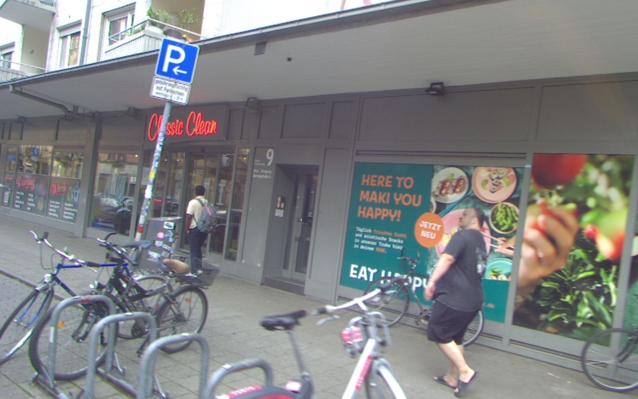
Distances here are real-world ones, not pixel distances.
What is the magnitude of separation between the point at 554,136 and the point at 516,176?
65 cm

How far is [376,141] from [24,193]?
14370 mm

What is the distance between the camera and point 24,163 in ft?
63.0

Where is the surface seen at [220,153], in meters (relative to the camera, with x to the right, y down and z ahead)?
(-2.14, -0.97, 10.99)

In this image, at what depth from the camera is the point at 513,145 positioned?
6075 millimetres

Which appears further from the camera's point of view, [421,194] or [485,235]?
[421,194]

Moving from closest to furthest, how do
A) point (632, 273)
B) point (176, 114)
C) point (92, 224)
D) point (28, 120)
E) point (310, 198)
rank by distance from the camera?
1. point (632, 273)
2. point (310, 198)
3. point (176, 114)
4. point (92, 224)
5. point (28, 120)

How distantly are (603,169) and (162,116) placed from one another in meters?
9.39

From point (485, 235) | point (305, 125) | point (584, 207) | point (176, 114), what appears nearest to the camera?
point (485, 235)

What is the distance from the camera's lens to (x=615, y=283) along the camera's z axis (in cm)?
511

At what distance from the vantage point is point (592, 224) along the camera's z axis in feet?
17.6

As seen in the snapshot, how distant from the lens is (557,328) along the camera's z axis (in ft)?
17.8

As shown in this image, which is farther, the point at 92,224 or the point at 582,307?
the point at 92,224

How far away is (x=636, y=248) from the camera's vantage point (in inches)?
198

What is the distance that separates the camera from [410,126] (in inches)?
283

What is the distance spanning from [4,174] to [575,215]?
63.3ft

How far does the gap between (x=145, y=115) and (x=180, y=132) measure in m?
1.84

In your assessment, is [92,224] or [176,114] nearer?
[176,114]

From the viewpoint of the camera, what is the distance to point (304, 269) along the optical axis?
10041 millimetres

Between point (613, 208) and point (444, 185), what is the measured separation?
220 centimetres

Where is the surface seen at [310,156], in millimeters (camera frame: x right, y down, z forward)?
(-128, -717, 8453)

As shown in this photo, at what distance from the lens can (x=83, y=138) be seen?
1447 centimetres

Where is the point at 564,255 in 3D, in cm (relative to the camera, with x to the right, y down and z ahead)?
(296, 64, 551)
